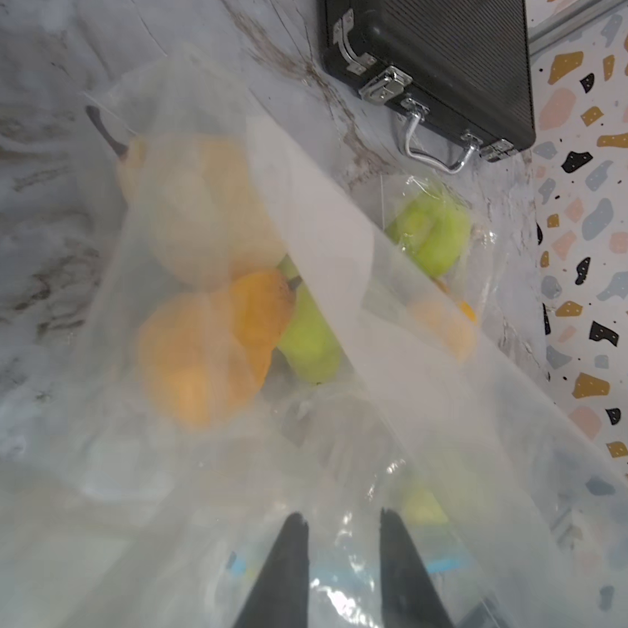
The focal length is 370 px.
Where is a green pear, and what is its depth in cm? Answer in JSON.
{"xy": [428, 230], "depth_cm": 29.8}
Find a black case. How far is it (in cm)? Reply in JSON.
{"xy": [439, 26], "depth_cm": 32.0}
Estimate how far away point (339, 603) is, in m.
0.286
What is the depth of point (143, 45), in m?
0.218
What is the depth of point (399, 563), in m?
0.076
